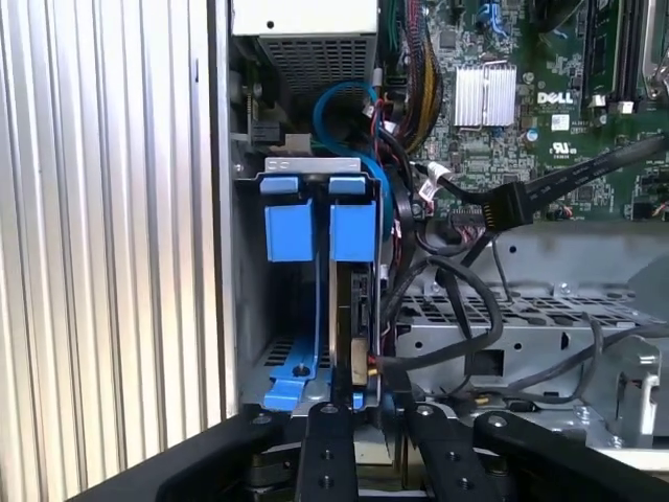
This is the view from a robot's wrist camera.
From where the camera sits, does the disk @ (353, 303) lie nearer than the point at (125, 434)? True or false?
True.
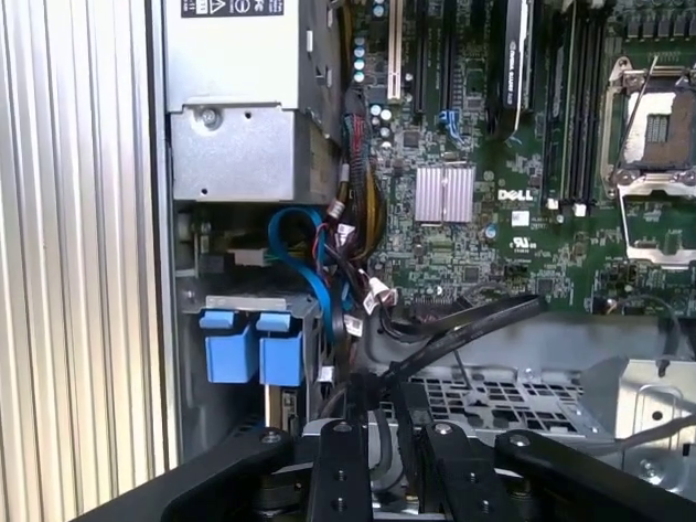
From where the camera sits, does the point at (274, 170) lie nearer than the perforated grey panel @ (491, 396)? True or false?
True.
